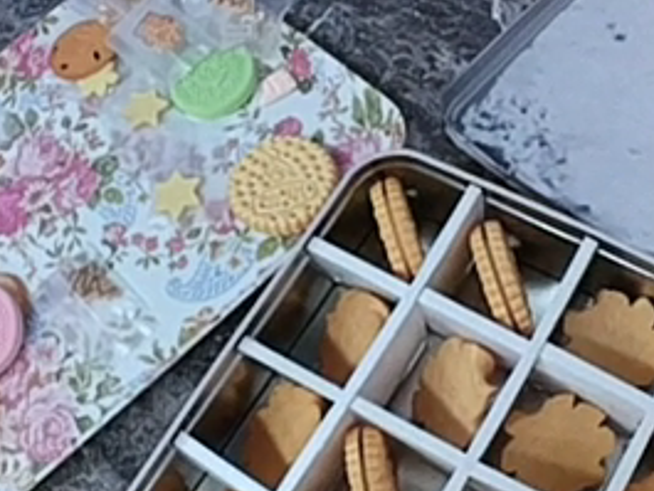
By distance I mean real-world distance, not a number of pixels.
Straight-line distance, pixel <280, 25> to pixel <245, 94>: 3.7 cm.
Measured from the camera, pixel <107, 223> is 38.2 cm away.
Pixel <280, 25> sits 39.5 cm from the camera.
